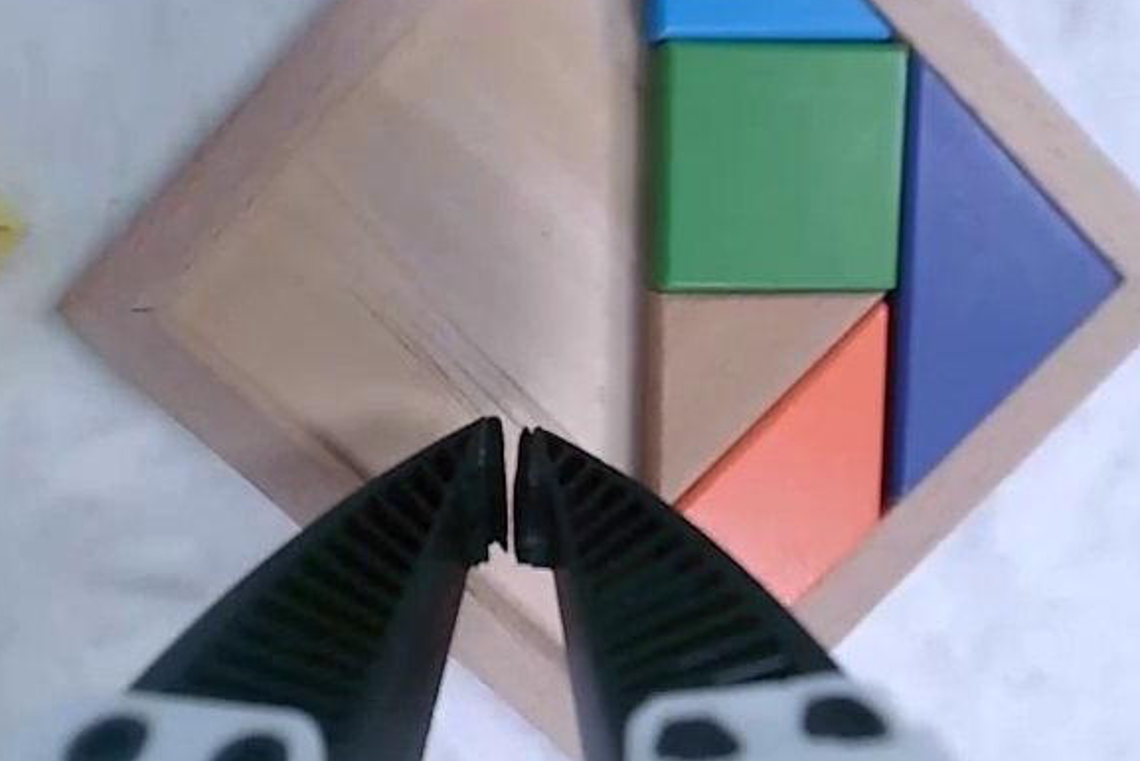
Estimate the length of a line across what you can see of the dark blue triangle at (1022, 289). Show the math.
Actual size ≈ 3.3 cm
Edges: (899, 280), (1110, 296)
Size in the image = √((1110 − 899)² + (296 − 280)²) = 212 px
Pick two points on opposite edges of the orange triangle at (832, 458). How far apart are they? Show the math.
Actual size ≈ 2.3 cm
Edges: (779, 404), (880, 507)
Size in the image = √((880 − 779)² + (507 − 404)²) = 144 px
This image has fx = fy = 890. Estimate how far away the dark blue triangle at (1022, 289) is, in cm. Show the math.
Distance from the camera = focal length × actual size ÷ size in the image = 890 × 3.3 ÷ 212 = 13.9 cm
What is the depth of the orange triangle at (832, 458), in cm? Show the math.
Distance from the camera = focal length × actual size ÷ size in the image = 890 × 2.3 ÷ 144 = 14.2 cm
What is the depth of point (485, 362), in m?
0.135
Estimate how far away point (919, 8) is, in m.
0.127
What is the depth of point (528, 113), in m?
0.131
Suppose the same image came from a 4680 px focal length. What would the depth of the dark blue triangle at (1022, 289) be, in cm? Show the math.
Distance from the camera = focal length × actual size ÷ size in the image = 4680 × 3.3 ÷ 212 = 72.8 cm
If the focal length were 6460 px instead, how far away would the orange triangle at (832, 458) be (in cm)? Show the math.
Distance from the camera = focal length × actual size ÷ size in the image = 6460 × 2.3 ÷ 144 = 103.2 cm
